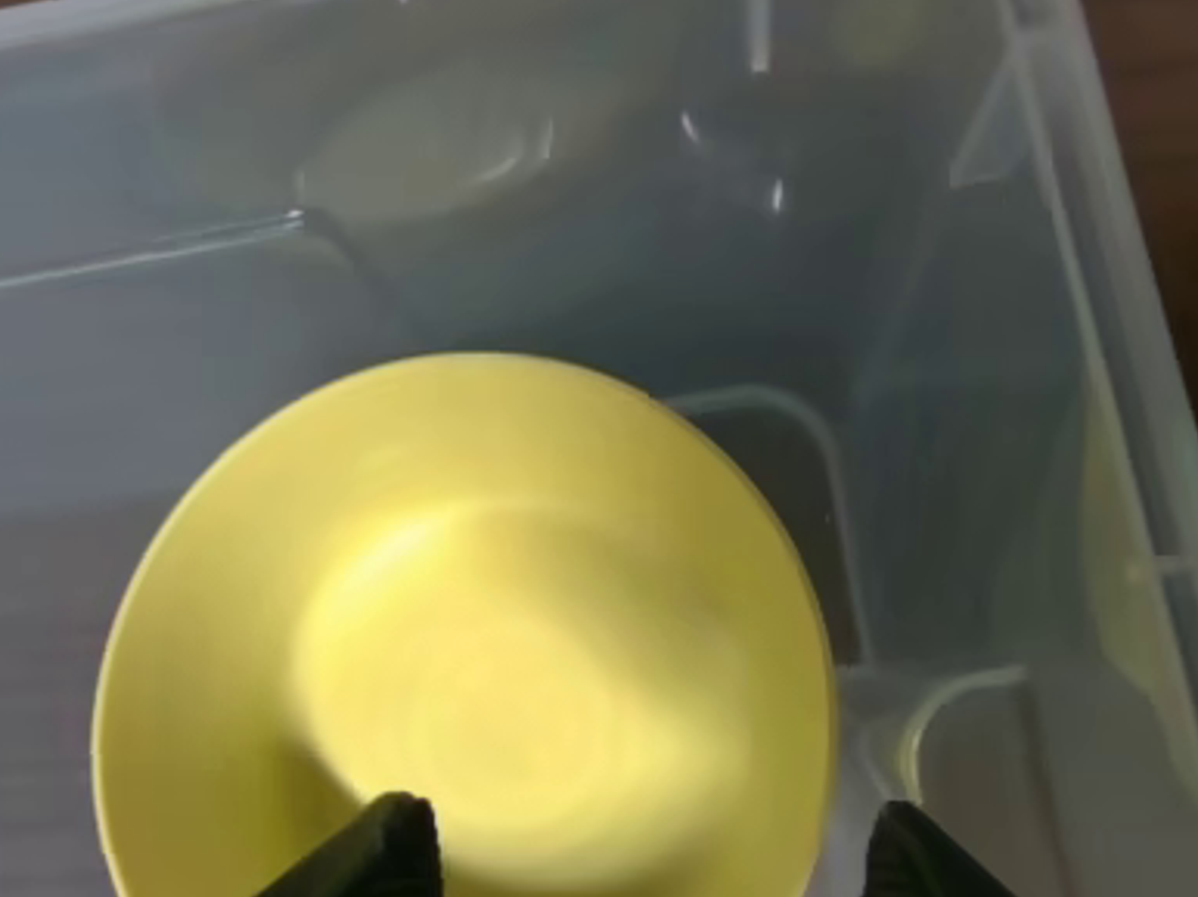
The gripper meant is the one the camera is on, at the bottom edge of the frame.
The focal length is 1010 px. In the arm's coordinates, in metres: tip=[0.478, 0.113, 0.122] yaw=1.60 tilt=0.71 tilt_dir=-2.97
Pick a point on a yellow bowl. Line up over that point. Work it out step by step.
Yellow bowl: pixel (389, 585)
Going straight down, the gripper lands at: (692, 849)
Gap right in the picture ≈ -0.054 m
Gap up in the picture ≈ 0.044 m
Picture right, in the arm's axes = (cos(yaw), sin(yaw)) = (cos(1.60), sin(1.60)) = (-0.029, 1.000)
Picture up, in the arm's axes = (-sin(yaw), cos(yaw)) = (-1.000, -0.029)
Move = gap right * picture right + gap up * picture up = -0.054 * (-0.029, 1.000) + 0.044 * (-1.000, -0.029) = (-0.042, -0.055) m
Target = tip + move = (0.478, 0.113) + (-0.042, -0.055) = (0.436, 0.058) m
Length of the move = sqrt((-0.042)^2 + (-0.055)^2) = 0.069 m
Already lined up (within 0.02 m)? 0.069 >= 0.02, so no
